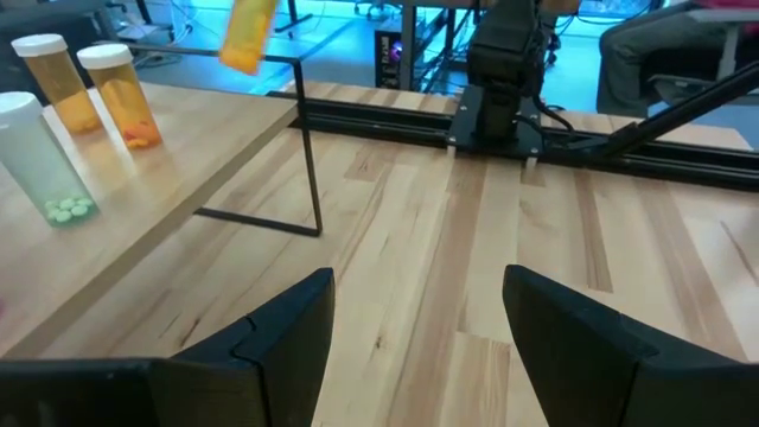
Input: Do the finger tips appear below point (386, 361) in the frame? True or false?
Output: false
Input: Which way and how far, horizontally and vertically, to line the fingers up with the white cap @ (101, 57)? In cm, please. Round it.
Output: 17 to the left; 7 up
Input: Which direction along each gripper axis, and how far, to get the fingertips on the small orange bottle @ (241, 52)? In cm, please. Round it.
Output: 9 to the left; 7 up; 15 forward
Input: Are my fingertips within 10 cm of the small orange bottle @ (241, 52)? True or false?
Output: false
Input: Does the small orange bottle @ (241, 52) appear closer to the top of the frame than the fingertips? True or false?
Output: true
